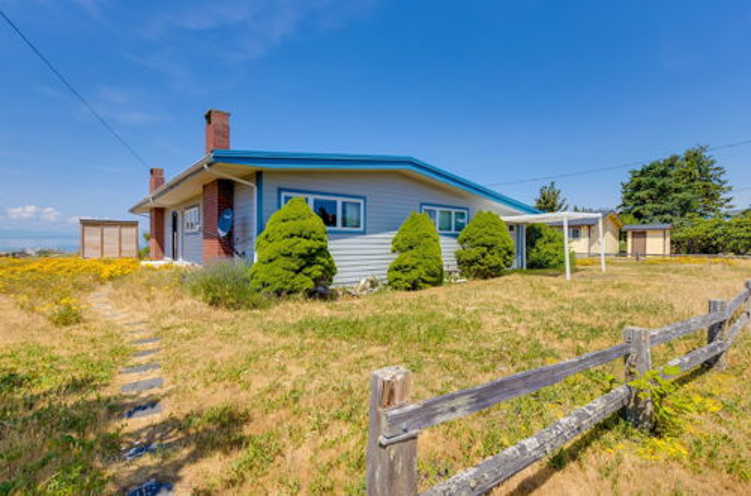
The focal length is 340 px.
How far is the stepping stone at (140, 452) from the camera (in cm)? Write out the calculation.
Edge pixels: (123, 456), (157, 444)
Real span ≈ 27.1 cm
Span in pixels = √((157 − 123)² + (456 − 444)²) = 36 px
Depth = focal length × real span / span in pixels = 340 × 27.1 / 36 = 255.9 cm
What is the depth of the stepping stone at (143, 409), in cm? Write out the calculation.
Edge pixels: (125, 416), (161, 405)
Real span ≈ 34.9 cm
Span in pixels = √((161 − 125)² + (416 − 405)²) = 38 px
Depth = focal length × real span / span in pixels = 340 × 34.9 / 38 = 312.3 cm
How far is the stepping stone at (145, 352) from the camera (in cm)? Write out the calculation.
Edge pixels: (133, 354), (158, 351)
Real span ≈ 35.8 cm
Span in pixels = √((158 − 133)² + (354 − 351)²) = 25 px
Depth = focal length × real span / span in pixels = 340 × 35.8 / 25 = 486.9 cm
